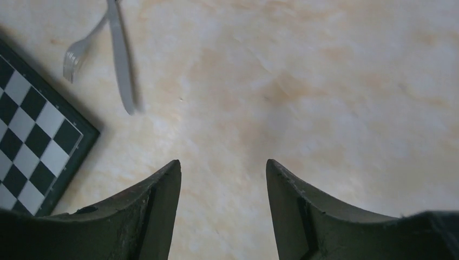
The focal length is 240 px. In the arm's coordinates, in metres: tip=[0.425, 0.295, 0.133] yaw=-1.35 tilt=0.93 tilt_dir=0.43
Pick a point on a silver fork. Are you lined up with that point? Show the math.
Silver fork: at (75, 51)
Going straight down, the gripper lands at: (251, 153)
Error right in the picture ≈ -0.227 m
Error up in the picture ≈ 0.126 m
Picture right, in the arm's axes = (cos(yaw), sin(yaw)) = (cos(-1.35), sin(-1.35)) = (0.219, -0.976)
Picture up, in the arm's axes = (-sin(yaw), cos(yaw)) = (0.976, 0.219)
Move = error right × picture right + error up × picture up = -0.227 × (0.219, -0.976) + 0.126 × (0.976, 0.219) = (0.073, 0.249) m
New position = tip + move = (0.425, 0.295) + (0.073, 0.249) = (0.498, 0.544) m
Distance to move = √(0.073² + 0.249²) = 0.259 m
Lined up (within 0.02 m)? 0.259 ≥ 0.02, so no
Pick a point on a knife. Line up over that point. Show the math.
Knife: at (120, 49)
Going straight down, the gripper lands at: (251, 153)
Error right in the picture ≈ -0.166 m
Error up in the picture ≈ 0.127 m
Picture right, in the arm's axes = (cos(yaw), sin(yaw)) = (cos(-1.35), sin(-1.35)) = (0.219, -0.976)
Picture up, in the arm's axes = (-sin(yaw), cos(yaw)) = (0.976, 0.219)
Move = error right × picture right + error up × picture up = -0.166 × (0.219, -0.976) + 0.127 × (0.976, 0.219) = (0.088, 0.190) m
New position = tip + move = (0.425, 0.295) + (0.088, 0.190) = (0.513, 0.485) m
Distance to move = √(0.088² + 0.190²) = 0.209 m
Lined up already (within 0.02 m)? 0.209 ≥ 0.02, so no
